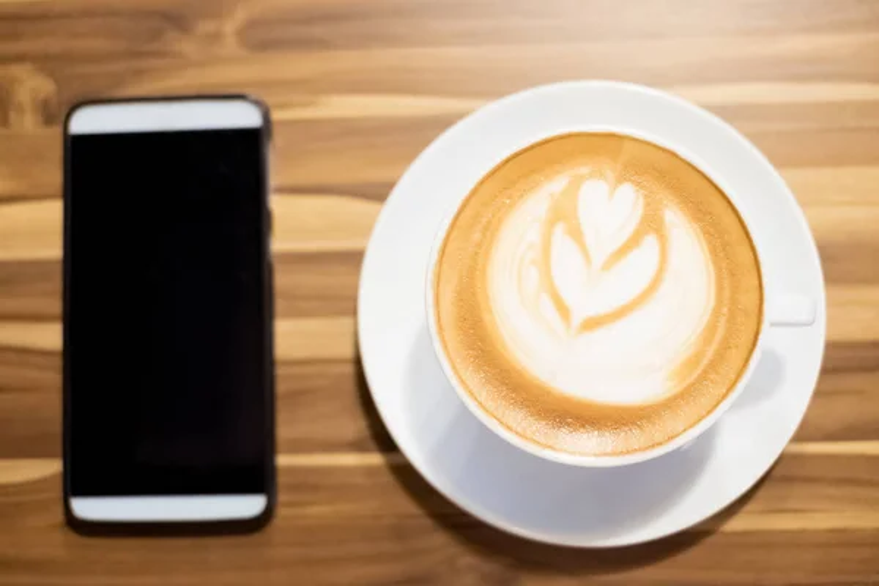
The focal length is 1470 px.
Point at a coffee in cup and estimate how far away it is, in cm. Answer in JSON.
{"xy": [596, 296], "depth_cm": 45.6}
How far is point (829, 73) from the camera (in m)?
0.526
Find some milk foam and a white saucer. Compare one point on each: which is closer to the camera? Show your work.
Milk foam: at (601, 289), depth ≈ 45.6 cm
White saucer: at (533, 478), depth ≈ 50.4 cm
Depths: 45.6 < 50.4
Closer to the camera: milk foam
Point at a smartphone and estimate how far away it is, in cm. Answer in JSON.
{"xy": [169, 314], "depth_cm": 53.4}
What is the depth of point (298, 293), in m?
0.530
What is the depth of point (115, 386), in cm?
53.3
